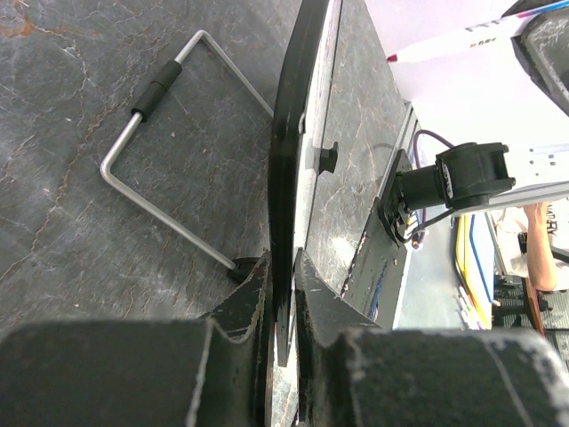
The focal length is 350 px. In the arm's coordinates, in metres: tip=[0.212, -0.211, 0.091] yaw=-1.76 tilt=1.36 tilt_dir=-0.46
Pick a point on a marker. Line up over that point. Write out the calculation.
Marker: at (508, 27)
Where the gripper would land: (168, 283)
Error right in the picture ≈ 0.060 m
Error up in the picture ≈ 0.115 m
Picture right, in the arm's axes = (cos(yaw), sin(yaw)) = (cos(-1.76), sin(-1.76)) = (-0.188, -0.982)
Picture up, in the arm's axes = (-sin(yaw), cos(yaw)) = (0.982, -0.188)
Move = error right × picture right + error up × picture up = 0.060 × (-0.188, -0.982) + 0.115 × (0.982, -0.188) = (0.102, -0.081) m
Goal = tip + move = (0.212, -0.211) + (0.102, -0.081) = (0.314, -0.292) m
Distance to move = √(0.102² + (-0.081)²) = 0.130 m
Lined up before the move (within 0.02 m)? 0.130 ≥ 0.02, so no
